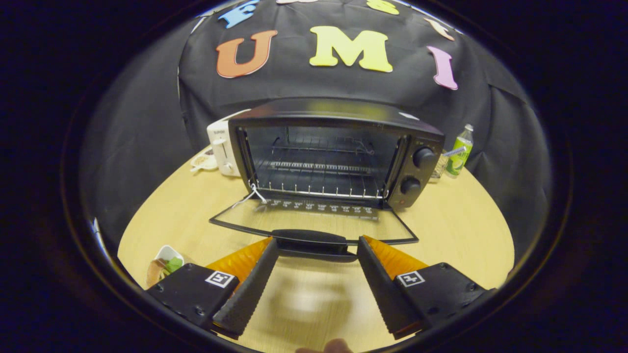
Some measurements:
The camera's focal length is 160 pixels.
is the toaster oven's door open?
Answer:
yes, the door is folded down in front of it.
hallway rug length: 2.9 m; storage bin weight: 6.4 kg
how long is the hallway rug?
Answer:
the hallway rug is listed as 2.9 m long.
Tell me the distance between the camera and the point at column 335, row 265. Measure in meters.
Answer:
The depth of the point at column 335, row 265 is 0.194 m.
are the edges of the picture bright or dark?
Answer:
they're dark, with a black fisheye border around the scene.
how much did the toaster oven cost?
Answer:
i can't tell its price from a photo.
